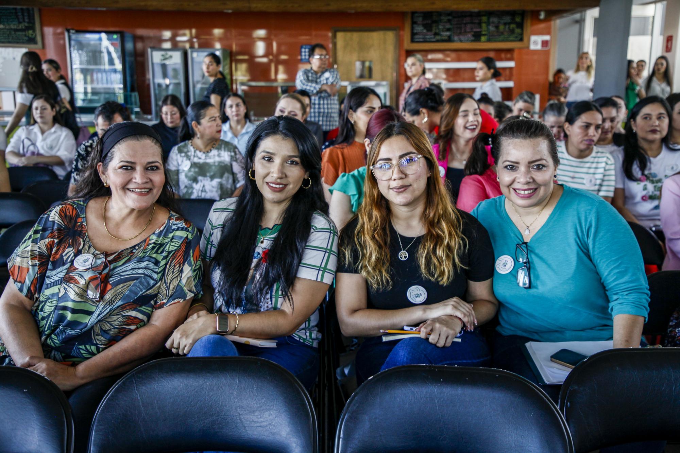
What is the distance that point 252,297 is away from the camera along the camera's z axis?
1825 millimetres

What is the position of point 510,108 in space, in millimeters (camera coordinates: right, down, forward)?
(1852, -1285, 5824)

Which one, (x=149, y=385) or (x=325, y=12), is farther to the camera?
(x=325, y=12)

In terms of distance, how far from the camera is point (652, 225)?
128 inches

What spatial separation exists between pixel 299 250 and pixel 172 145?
3.50m

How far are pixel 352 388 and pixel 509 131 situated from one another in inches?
43.6

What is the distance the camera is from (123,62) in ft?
27.7

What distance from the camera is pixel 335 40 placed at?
348 inches

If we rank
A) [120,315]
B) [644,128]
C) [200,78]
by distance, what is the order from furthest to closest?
[200,78], [644,128], [120,315]

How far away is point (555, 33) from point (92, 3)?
289 inches

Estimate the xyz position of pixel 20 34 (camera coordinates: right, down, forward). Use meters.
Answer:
(-5.13, -3.09, 8.60)

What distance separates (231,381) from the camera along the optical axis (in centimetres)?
121

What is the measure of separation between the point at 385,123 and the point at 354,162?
2.21ft

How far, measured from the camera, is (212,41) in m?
8.85

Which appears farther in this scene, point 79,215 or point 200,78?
point 200,78

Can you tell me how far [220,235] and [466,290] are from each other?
91 cm

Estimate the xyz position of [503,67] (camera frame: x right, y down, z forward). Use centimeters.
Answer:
(275, -269, 905)

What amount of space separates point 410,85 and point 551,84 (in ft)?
13.9

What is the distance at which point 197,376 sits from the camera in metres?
1.21

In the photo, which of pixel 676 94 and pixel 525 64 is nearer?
pixel 676 94

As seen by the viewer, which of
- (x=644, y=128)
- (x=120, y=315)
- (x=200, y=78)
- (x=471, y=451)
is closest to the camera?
(x=471, y=451)

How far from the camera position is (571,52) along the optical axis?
12.3 metres

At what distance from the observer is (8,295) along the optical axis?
167cm
